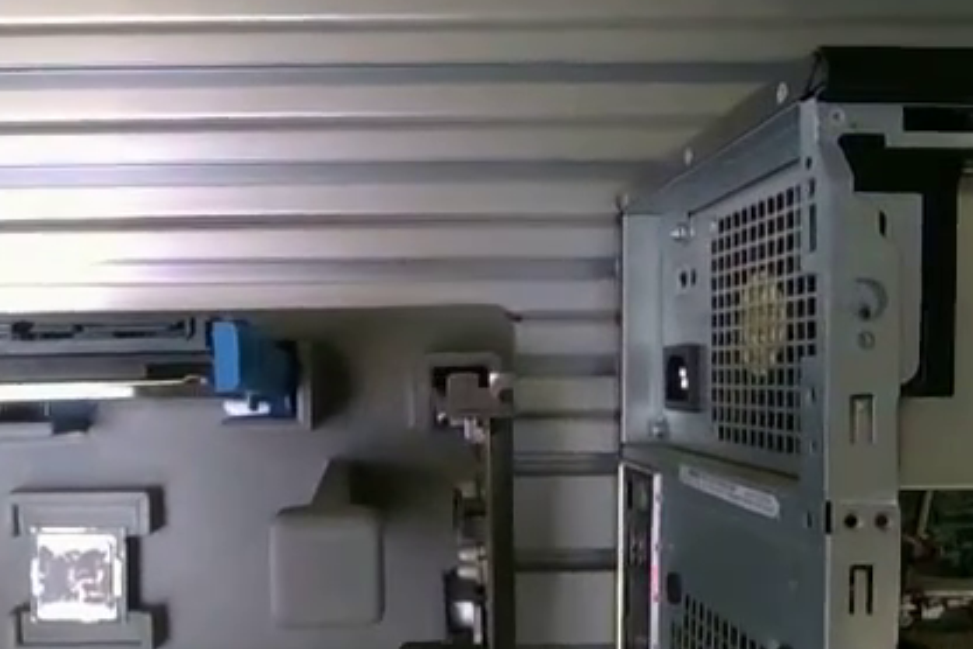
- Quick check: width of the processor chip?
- 0.036 m
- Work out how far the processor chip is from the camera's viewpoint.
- 0.354 m
